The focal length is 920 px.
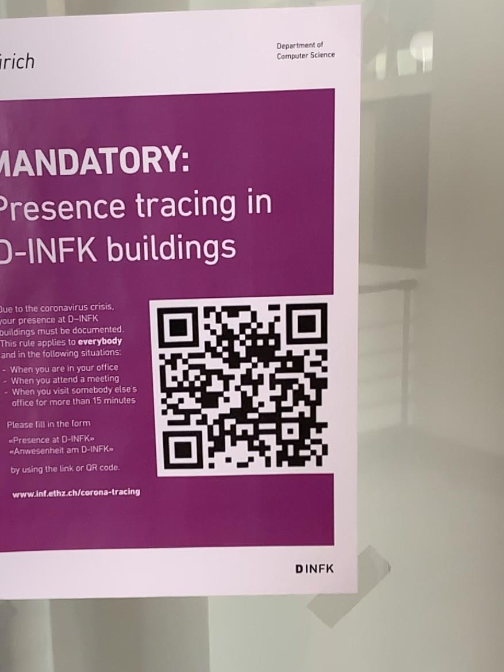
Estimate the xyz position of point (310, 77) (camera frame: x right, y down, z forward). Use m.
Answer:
(0.03, -0.12, 0.45)

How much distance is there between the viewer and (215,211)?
0.46 metres

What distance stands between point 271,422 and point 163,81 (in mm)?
177

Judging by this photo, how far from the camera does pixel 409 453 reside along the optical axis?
100 cm

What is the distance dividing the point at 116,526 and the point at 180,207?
0.17 m

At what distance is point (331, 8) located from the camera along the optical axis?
1.64ft

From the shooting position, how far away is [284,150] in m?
0.46

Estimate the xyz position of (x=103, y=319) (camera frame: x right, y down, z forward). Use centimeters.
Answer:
(-8, -1, 47)

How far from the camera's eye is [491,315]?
0.93 m

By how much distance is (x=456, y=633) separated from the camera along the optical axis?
100 centimetres

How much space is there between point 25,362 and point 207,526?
129mm

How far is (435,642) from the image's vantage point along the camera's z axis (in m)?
1.02

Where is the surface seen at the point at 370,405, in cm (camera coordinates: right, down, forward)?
(13, 8, 102)

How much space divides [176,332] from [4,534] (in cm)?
14

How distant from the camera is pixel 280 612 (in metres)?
1.12

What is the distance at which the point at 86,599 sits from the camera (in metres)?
0.96
